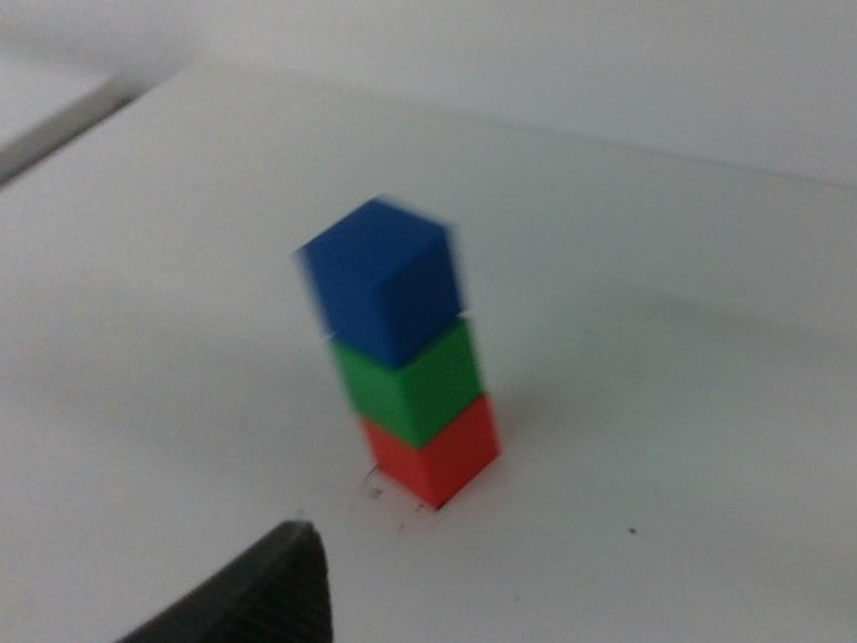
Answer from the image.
Along the gripper's forward direction, how far do the fingertips have left to the small matte blue cube at (378, 258) in centimeters? A rough figure will do. Leave out the unit.
28
is the small matte blue cube at (378, 258) more right than the gripper fingers
nope
In the approach direction, what's the distance between the fingertips and the small matte green cube at (413, 396) in centimeters? A rough figure will do. Leave out the unit.
29
Is the small matte green cube at (413, 396) left or right of the gripper, and by how much in centimeters? A rough figure will do. Leave out the unit. Count left as positive.
7
